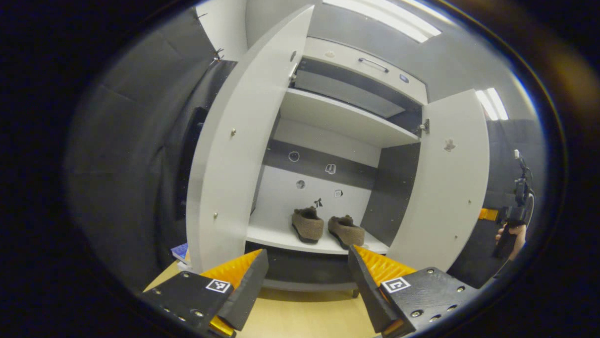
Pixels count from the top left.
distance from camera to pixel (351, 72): 44.2 cm
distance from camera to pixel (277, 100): 33.3 cm
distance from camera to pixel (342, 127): 59.9 cm
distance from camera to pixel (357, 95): 58.7 cm
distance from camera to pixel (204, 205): 11.9 cm
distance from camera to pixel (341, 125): 58.6 cm
